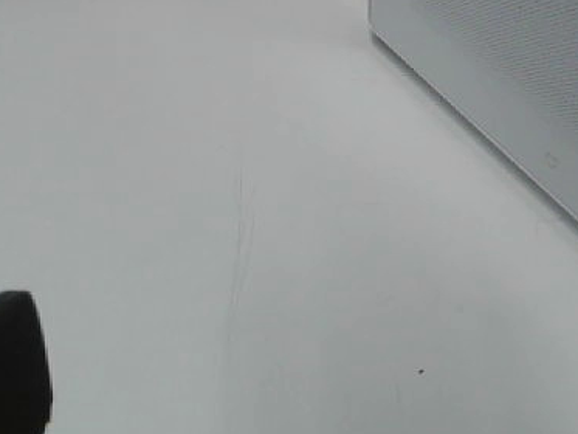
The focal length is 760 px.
measured depth of the spot at pixel <450, 17>:
0.45m
Euclidean the spot at pixel <450, 17>–the table at <166, 118>:
0.19m
distance between the spot at pixel <5, 361> and the spot at pixel <321, 177>:
0.36m
the table at <166, 118> depth from viewpoint:
0.50m
closer to viewer the spot at pixel <166, 230> vs the spot at pixel <564, 2>:
the spot at pixel <564, 2>
